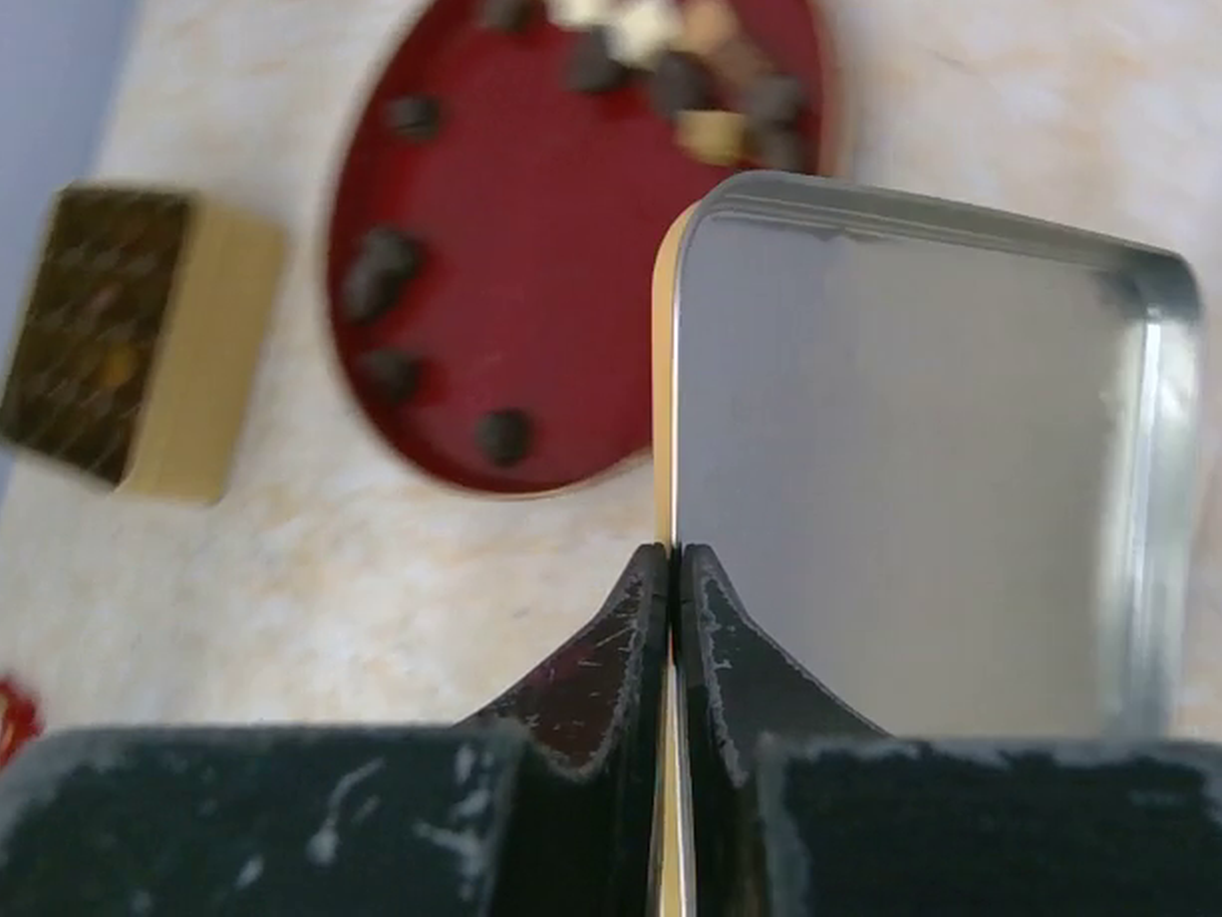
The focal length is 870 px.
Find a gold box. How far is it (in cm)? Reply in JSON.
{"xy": [126, 341], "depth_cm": 52.2}
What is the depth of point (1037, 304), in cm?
20.6
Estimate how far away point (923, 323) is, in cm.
18.4
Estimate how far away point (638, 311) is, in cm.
39.4
